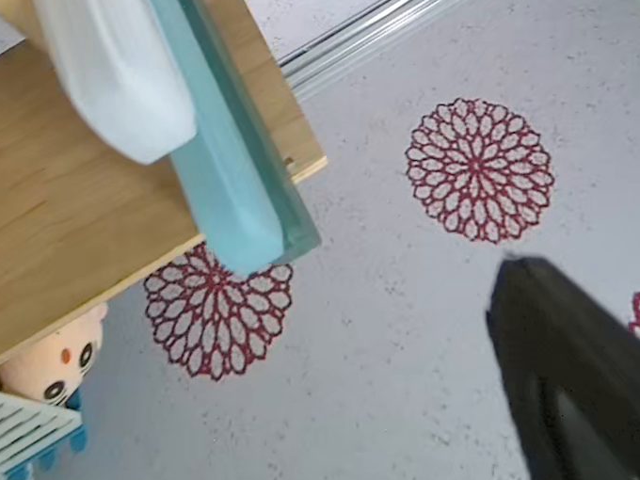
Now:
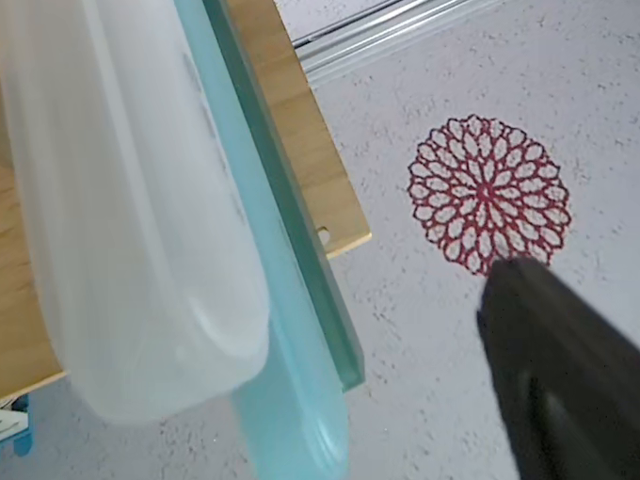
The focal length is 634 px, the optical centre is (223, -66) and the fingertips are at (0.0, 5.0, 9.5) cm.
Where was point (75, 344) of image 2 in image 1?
[78, 98]
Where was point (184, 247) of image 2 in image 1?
[127, 49]
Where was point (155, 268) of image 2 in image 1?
[113, 58]
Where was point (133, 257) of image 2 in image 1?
[108, 53]
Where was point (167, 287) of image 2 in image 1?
[120, 67]
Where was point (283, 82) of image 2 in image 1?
[253, 54]
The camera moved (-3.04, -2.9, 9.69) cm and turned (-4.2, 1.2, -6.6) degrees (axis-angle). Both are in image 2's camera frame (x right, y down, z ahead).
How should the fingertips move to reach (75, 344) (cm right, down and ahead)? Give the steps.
In image 1: (78, 98)
Lens distortion: small
With the camera's turn undone = (78, 98) rotated by (4.2, -1.2, 6.6) degrees = (51, 32)
Parallax in y = 32 - 344 = -312 px
Pixels from centre = 32 - (-66) = 98 px
Depth = (focal length · move down - pixels from centre · move ahead) / parallax = (634 · (-2.9) - 98 · 9.69) / (-312) = (-1838.6 - 949.62) / (-312) = -2788.22 / (-312) = 8.9 cm
Right of the camera ≈ -2.1 cm
Down from the camera ≈ 5.4 cm
From the fingertips = (right, down, depth) - fingertips = (-2.1, 5.4, 8.9) - (0.0, 5.0, 9.5) = (-2.1, 0.4, -0.6) cm
Is that point where the fingertips would close? maybe
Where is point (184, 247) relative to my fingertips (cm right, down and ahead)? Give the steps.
In image 1: (127, 49)
Lens distortion: small
With the camera's turn undone = (127, 49) rotated by (4.2, -1.2, 6.6) degrees = (105, -10)
Parallax in y = -10 - 247 = -257 px
Pixels from centre = -10 - (-66) = 56 px
Depth = (focal length · move down - pixels from centre · move ahead) / parallax = (634 · (-2.9) - 56 · 9.69) / (-257) = (-1838.6 - 542.64) / (-257) = -2381.24 / (-257) = 9.3 cm
Right of the camera ≈ -0.6 cm
Down from the camera ≈ 4.3 cm
From the fingertips = (right, down, depth) - fingertips = (-0.6, 4.3, 9.3) - (0.0, 5.0, 9.5) = (-0.6, -0.7, -0.2) cm
Is that point where the fingertips would close? yes
